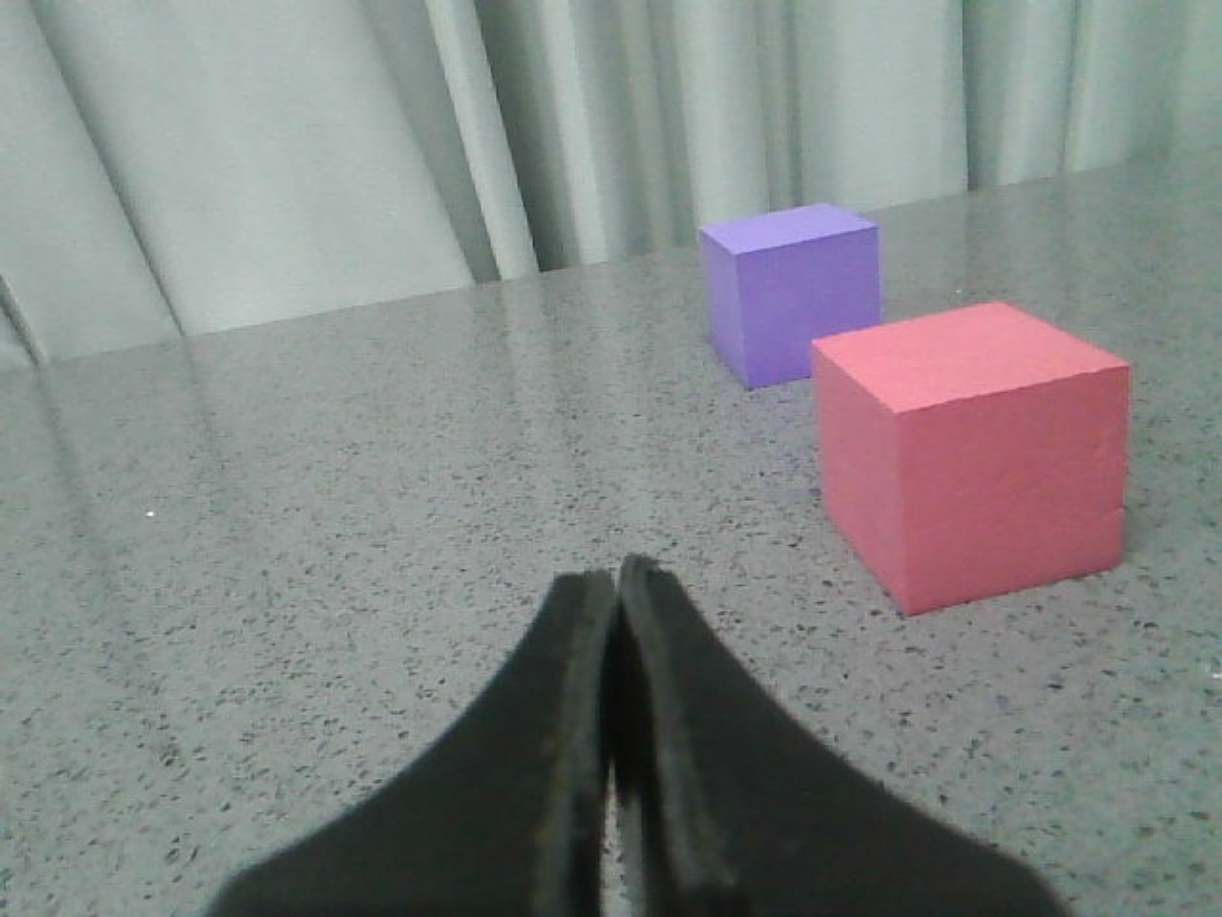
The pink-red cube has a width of 8.3 cm.
